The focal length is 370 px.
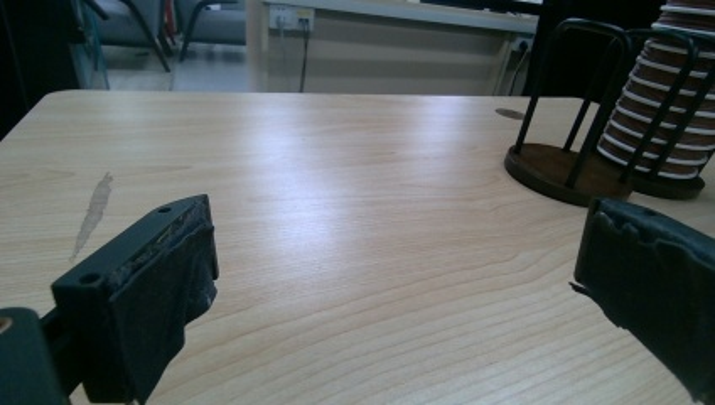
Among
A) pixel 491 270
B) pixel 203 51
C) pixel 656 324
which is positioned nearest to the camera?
pixel 656 324

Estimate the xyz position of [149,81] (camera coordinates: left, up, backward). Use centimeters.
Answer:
(141.4, 82.1, -246.8)

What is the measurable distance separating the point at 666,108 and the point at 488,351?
26.5 cm

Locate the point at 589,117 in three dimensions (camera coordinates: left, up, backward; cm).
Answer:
(-36.4, 13.4, -57.0)

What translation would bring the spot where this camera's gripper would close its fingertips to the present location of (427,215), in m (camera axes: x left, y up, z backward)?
(-0.039, -0.007, -0.146)

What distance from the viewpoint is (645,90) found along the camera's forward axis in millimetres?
322

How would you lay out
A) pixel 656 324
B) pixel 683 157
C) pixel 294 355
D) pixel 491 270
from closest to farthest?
pixel 656 324 → pixel 294 355 → pixel 491 270 → pixel 683 157

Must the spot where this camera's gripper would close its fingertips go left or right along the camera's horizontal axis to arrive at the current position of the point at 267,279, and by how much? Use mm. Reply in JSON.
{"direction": "left", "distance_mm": 56}

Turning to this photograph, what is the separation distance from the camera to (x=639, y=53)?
33.6 cm

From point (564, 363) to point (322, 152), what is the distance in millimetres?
234

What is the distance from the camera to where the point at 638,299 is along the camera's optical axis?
7.6 cm

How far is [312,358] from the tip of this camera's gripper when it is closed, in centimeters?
7.9

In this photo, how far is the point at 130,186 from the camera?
24.1 centimetres

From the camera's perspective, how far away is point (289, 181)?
0.27 m

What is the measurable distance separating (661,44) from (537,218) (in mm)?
192

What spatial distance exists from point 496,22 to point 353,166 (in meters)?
1.67

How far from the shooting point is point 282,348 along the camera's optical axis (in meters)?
0.15

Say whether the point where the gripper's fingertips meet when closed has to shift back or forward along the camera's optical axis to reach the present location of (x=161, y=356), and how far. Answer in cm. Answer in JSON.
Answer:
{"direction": "back", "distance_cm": 4.1}

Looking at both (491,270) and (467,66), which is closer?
(491,270)

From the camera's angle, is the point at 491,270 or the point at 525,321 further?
the point at 491,270

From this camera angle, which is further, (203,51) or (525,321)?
(203,51)

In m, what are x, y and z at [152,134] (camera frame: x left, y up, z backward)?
(0.177, 0.059, -0.314)

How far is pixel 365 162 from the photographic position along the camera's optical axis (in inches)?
12.56

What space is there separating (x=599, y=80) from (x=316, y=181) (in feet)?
0.94

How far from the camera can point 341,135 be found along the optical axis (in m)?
0.37

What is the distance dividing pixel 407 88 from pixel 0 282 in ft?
5.65

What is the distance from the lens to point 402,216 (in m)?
0.25
